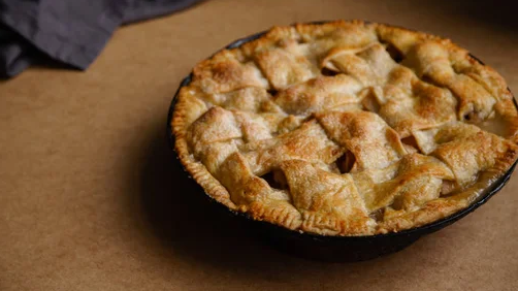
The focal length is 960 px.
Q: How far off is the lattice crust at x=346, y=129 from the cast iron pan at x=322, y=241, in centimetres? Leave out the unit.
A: 10.4
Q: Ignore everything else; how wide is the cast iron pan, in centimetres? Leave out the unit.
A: 20.7
